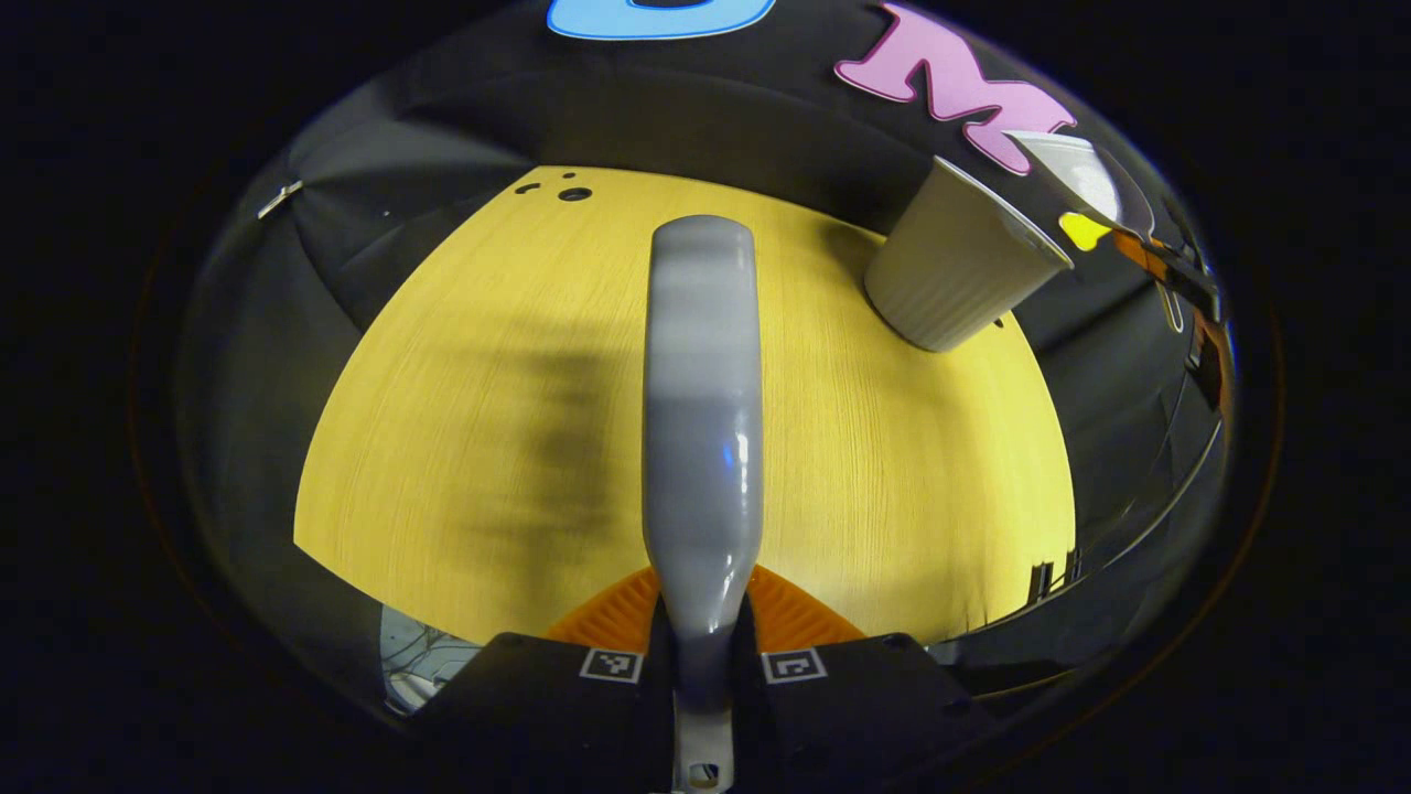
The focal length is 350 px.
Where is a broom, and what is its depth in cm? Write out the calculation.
Position in the image: (701, 408)
Edges: (643, 504), (762, 504)
Size in pixels = 762 - 643 = 119 px
Real size: about 3.6 cm
Depth = focal length * real size / size in pixels = 350 * 3.6 / 119 = 10.6 cm
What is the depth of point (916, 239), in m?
0.285
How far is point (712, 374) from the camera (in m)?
0.106
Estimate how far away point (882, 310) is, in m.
0.376
